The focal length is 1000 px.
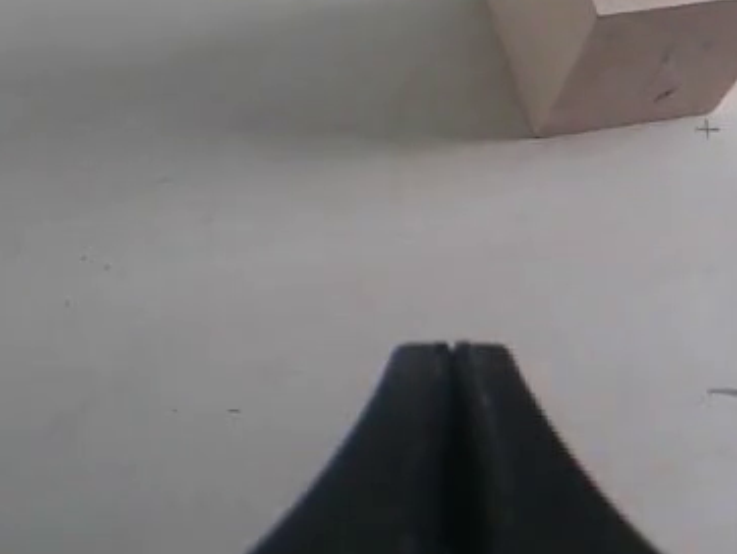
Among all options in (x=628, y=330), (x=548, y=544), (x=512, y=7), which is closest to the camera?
(x=548, y=544)

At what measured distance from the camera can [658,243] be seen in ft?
1.18

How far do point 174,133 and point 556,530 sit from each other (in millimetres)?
295

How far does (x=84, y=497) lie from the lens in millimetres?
304

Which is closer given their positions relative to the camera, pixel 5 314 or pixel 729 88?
pixel 5 314

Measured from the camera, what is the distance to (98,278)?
331mm

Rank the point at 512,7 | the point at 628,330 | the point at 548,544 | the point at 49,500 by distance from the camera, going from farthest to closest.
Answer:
the point at 512,7, the point at 628,330, the point at 49,500, the point at 548,544

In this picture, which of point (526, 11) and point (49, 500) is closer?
point (49, 500)

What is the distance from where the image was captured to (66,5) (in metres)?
0.37

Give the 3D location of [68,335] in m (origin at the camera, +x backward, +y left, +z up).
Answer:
(-0.322, 0.091, -0.017)

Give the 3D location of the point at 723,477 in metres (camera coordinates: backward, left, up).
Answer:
(-0.328, -0.115, -0.065)

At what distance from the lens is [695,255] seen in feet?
1.18

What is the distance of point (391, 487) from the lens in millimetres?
86

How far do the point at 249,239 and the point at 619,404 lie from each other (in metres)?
0.14

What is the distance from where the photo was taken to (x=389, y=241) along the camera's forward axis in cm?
34.8

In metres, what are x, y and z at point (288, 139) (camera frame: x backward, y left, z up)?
(-0.359, 0.029, 0.049)

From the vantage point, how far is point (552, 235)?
35.7 centimetres

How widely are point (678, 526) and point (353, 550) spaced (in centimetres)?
26.9

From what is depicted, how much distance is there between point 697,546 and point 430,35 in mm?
206

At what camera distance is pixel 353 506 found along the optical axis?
0.275ft

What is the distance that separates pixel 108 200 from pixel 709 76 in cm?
21.8

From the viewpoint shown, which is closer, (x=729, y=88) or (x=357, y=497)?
(x=357, y=497)
